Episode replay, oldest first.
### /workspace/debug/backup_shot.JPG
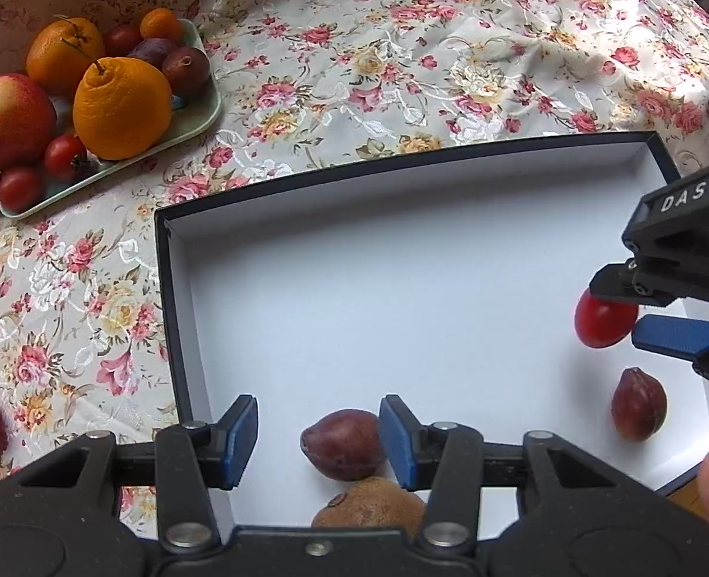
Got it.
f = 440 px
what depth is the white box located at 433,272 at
From the viewpoint of this photo, the white box located at 433,272 is 24.3cm away.
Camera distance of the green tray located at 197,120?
From the lens, the green tray located at 197,120 is about 27.5cm away.
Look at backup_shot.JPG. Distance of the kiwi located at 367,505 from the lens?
The depth of the kiwi located at 367,505 is 16.9cm.
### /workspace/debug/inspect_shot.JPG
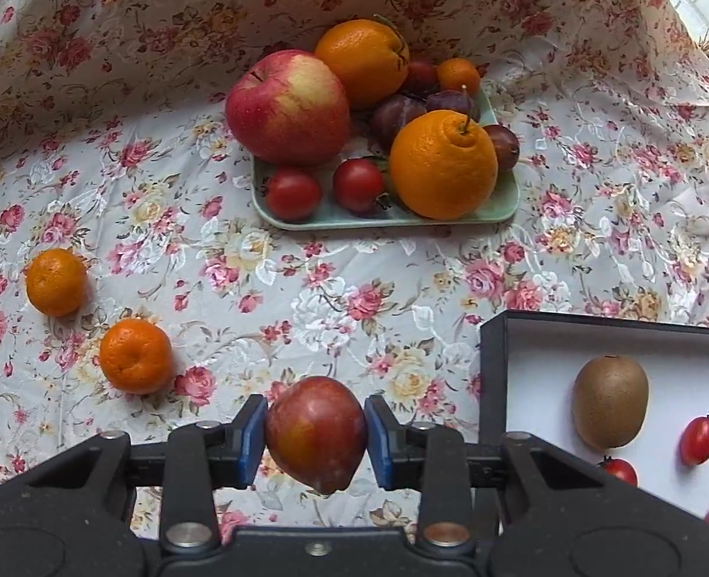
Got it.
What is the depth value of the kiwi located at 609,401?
The kiwi located at 609,401 appears at a camera distance of 22.2cm.
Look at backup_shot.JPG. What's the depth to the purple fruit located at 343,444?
The camera's distance to the purple fruit located at 343,444 comes out to 18.6cm.
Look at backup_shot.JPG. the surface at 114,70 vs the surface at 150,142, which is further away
In terms of distance to the camera, between the surface at 114,70 and the surface at 150,142 the larger belongs to the surface at 150,142.
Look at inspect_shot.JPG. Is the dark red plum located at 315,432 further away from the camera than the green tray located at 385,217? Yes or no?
no
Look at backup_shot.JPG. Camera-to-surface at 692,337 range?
The estimated depth of the surface at 692,337 from the camera is 14.7cm.
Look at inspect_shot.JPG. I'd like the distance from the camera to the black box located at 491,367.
The picture puts the black box located at 491,367 at a depth of 24.0cm.
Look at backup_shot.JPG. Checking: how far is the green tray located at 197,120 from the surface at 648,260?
The straight-line distance between the green tray located at 197,120 and the surface at 648,260 is 27.9cm.
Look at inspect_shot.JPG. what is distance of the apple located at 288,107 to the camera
The depth of the apple located at 288,107 is 22.9cm.
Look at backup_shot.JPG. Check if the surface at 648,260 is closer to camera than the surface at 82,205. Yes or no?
yes
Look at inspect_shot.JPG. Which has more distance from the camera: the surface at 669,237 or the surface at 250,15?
Of the surface at 250,15 and the surface at 669,237, the more remote from the camera is the surface at 669,237.
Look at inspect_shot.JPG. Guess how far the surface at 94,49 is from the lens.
Relative to the camera, the surface at 94,49 sits at a depth of 24.4cm.
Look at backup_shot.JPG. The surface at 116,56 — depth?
From where the picture was taken, the surface at 116,56 is about 27.5cm away.
